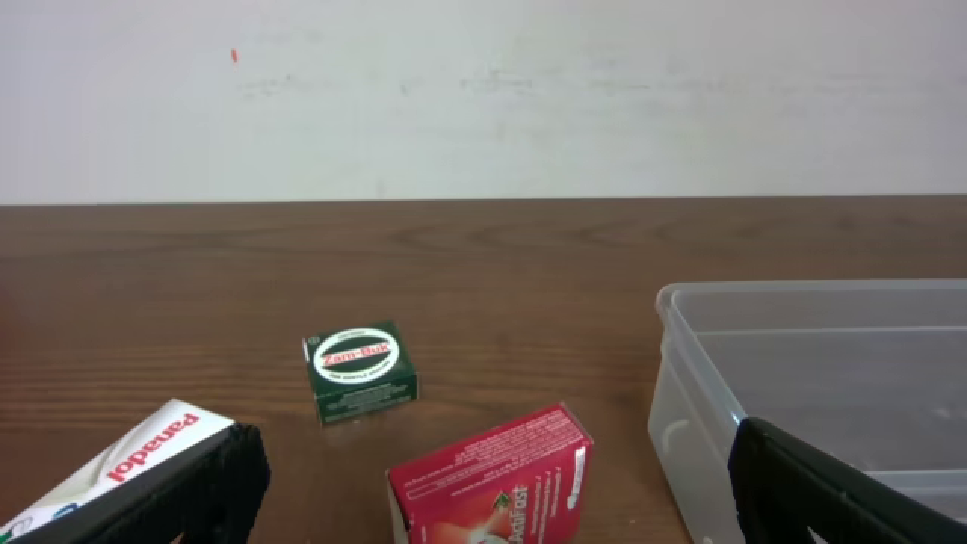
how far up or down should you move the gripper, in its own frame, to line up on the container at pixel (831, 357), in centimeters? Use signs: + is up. -10.7
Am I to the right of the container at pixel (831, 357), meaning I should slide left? No.
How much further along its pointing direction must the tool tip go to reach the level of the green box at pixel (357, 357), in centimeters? 19.5
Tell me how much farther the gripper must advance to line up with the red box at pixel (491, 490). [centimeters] 6.7
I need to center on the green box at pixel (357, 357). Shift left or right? left
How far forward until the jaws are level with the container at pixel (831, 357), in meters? 0.177
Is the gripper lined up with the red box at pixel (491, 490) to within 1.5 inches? No.
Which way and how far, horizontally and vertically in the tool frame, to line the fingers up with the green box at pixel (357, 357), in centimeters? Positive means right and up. -8.6, -12.0
